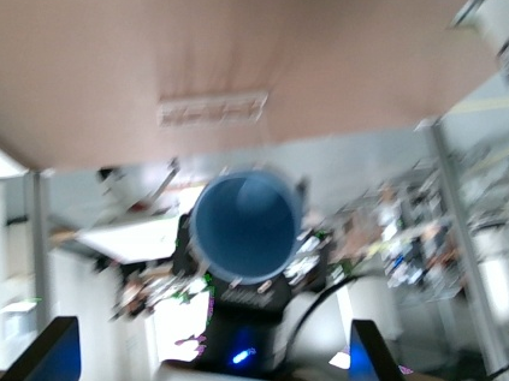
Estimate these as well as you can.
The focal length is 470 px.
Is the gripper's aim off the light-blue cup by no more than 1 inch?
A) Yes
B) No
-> A)
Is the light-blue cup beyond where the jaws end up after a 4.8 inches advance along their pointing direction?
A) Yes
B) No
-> A)
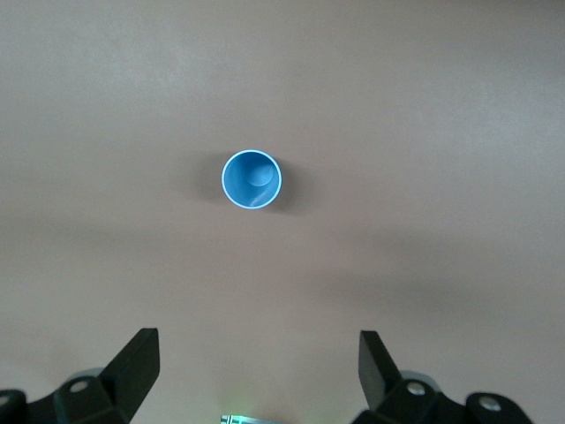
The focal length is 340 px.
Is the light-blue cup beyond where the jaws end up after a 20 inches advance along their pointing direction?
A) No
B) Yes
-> A)
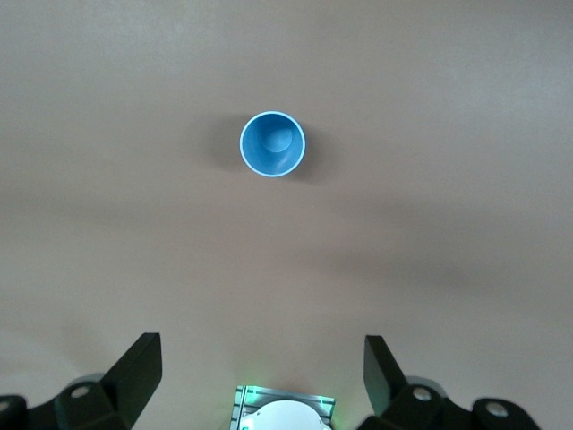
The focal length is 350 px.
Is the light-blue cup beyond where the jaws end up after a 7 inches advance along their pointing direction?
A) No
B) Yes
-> B)
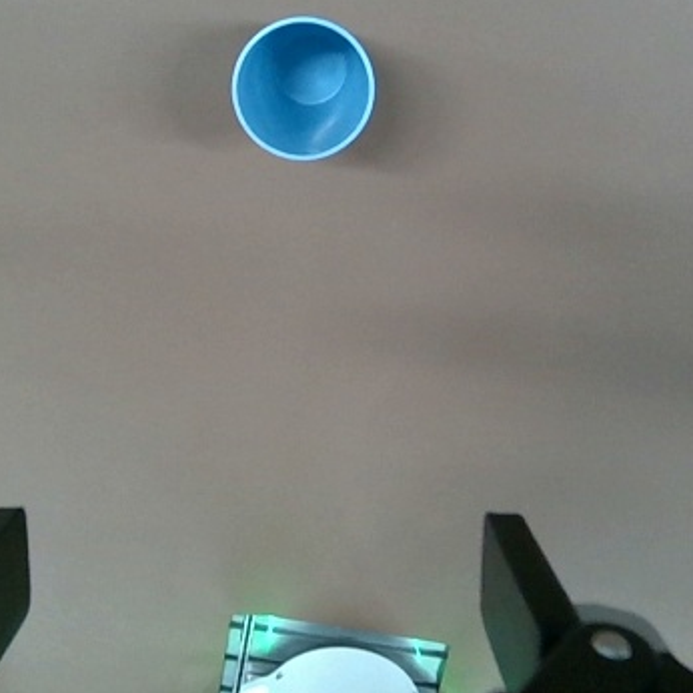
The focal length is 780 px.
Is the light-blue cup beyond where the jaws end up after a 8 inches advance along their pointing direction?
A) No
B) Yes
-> B)
